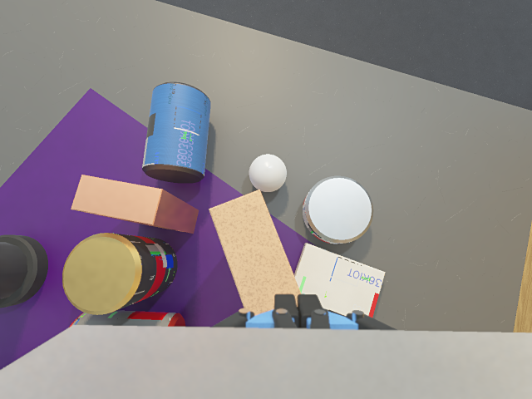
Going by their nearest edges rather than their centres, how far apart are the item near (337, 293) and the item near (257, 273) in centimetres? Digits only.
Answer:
0.4
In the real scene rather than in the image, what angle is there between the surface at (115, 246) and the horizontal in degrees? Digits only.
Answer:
0
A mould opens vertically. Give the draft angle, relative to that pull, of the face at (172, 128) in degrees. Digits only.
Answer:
81
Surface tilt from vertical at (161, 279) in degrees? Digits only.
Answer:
0
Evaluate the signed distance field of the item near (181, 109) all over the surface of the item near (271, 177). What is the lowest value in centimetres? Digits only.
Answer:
5.7
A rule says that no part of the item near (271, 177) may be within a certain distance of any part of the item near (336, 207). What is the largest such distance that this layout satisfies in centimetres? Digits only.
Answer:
3.4
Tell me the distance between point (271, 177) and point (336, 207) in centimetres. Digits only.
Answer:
8.8
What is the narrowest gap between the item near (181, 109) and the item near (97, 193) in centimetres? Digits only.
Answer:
2.7
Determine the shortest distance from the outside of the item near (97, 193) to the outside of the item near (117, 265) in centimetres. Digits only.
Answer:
1.4
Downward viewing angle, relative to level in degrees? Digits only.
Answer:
79
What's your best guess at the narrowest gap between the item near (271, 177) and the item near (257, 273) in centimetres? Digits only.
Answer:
3.8
